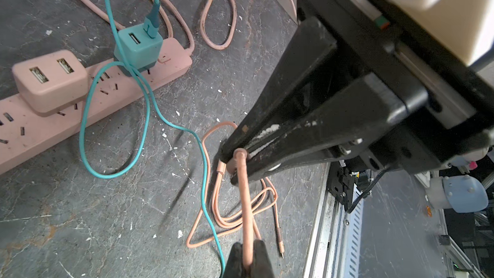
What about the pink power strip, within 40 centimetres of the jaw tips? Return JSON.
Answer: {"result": true}
